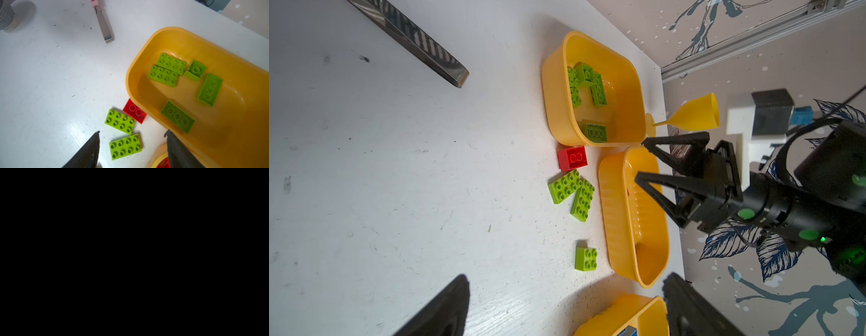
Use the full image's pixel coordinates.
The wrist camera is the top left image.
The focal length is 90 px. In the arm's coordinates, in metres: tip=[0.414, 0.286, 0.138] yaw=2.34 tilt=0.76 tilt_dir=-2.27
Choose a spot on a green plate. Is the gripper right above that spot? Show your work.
Green plate: at (125, 146)
Spot straight below the gripper: (138, 123)
Gap right in the picture ≈ -0.029 m
Gap up in the picture ≈ -0.041 m
Picture right, in the arm's axes = (cos(yaw), sin(yaw)) = (cos(2.34), sin(2.34)) = (-0.696, 0.718)
Picture up, in the arm's axes = (-sin(yaw), cos(yaw)) = (-0.718, -0.696)
Move = gap right × picture right + gap up × picture up = -0.029 × (-0.696, 0.718) + (-0.041) × (-0.718, -0.696) = (0.050, 0.008) m
Goal = tip + move = (0.414, 0.286) + (0.050, 0.008) = (0.464, 0.294) m
Length of the move = √(0.050² + 0.008²) = 0.051 m
Lined up (within 0.02 m)? 0.051 ≥ 0.02, so no
